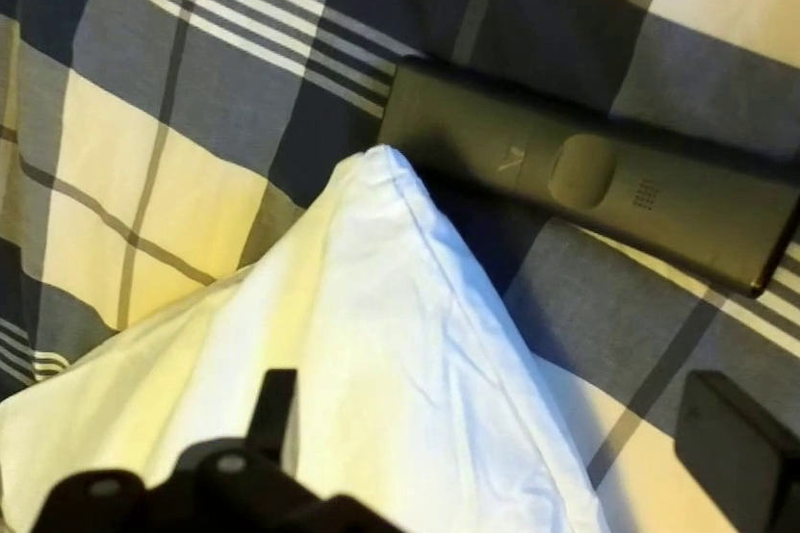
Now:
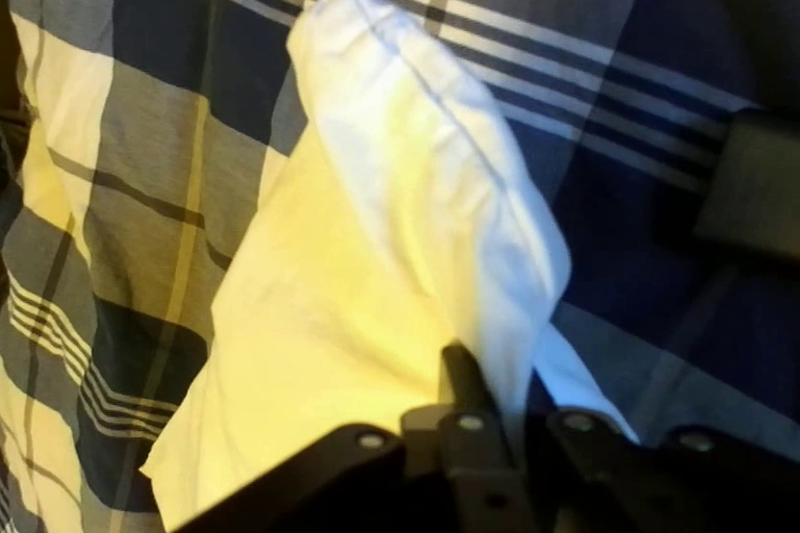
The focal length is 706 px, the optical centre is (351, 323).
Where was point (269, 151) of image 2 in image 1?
[71, 73]
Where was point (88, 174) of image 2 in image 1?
out of view
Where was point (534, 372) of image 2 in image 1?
moved
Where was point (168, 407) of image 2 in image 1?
out of view
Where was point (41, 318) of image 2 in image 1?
out of view
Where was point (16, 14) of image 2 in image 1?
out of view
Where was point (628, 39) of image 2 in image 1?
out of view
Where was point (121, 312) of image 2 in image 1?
out of view
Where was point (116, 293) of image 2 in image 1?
out of view
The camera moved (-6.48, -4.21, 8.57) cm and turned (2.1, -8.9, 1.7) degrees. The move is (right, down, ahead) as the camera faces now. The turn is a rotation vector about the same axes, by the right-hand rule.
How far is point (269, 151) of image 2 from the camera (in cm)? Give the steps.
In image 1: (71, 73)
Lens distortion: small
With the camera's turn undone = (71, 73) rotated by (-2.1, 8.9, -1.7) degrees = (188, 119)
Parallax in x = 188 - 269 = -81 px
Pixels from centre = 188 - 351 = -163 px
Depth = (focal length * move right - pixels from centre * move ahead) / parallax = (706 * (-6.48) - (-163) * 8.57) / (-81) = (-4574.88 - (-1396.91)) / (-81) = -3177.97 / (-81) = 39.2 cm
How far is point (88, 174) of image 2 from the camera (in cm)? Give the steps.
In image 1: out of view, so can't triangulate
Estimated depth ≈ 48.3 cm
